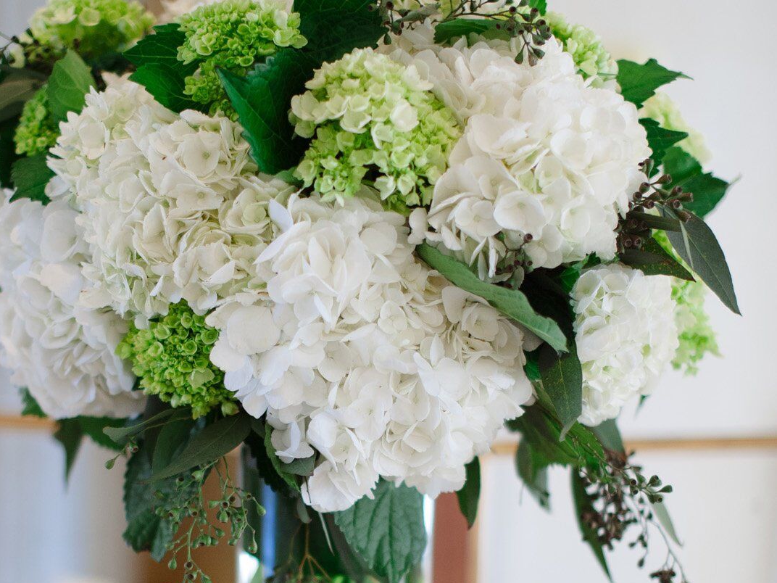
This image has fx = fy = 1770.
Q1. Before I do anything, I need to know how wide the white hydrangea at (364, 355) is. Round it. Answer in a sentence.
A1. The physical width of the white hydrangea at (364, 355) comes out to 16 cm.

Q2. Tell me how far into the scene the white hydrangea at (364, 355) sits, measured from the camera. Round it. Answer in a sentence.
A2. The camera depth at the white hydrangea at (364, 355) is 93 cm.

